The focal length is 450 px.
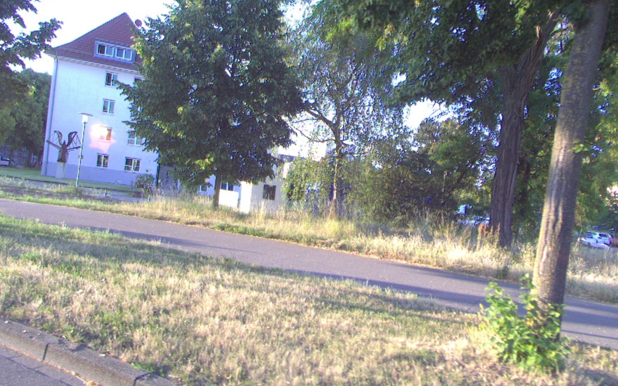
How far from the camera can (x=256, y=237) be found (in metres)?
13.1

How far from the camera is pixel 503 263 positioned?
1132 cm

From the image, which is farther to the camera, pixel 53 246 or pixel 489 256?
pixel 489 256

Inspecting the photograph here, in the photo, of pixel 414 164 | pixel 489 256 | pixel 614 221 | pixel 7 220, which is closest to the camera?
pixel 7 220

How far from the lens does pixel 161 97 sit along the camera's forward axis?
14791 millimetres

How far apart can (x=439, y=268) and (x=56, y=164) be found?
45492mm

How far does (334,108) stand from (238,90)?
426cm

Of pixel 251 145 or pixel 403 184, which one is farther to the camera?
pixel 403 184

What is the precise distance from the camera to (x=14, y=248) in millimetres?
7628

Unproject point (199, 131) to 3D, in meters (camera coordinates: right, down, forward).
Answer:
(-3.54, -1.91, 14.97)

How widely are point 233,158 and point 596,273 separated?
471 inches

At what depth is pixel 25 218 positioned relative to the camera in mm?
12011

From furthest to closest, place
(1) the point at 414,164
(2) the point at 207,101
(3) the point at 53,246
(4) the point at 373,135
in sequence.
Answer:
1. (1) the point at 414,164
2. (4) the point at 373,135
3. (2) the point at 207,101
4. (3) the point at 53,246

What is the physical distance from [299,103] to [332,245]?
19.2 feet

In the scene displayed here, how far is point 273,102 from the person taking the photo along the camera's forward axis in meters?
15.8

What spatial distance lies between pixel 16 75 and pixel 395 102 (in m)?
6.63

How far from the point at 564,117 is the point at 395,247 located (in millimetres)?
7889

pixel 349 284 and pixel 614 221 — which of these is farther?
pixel 614 221

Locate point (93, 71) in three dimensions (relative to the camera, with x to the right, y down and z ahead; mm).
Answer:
(-21731, -11842, 46921)

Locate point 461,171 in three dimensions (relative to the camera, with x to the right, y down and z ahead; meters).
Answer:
(7.56, -1.05, 22.35)

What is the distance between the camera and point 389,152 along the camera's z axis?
69.1ft

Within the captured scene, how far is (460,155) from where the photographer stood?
2106 cm

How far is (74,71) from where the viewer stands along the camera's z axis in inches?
1828
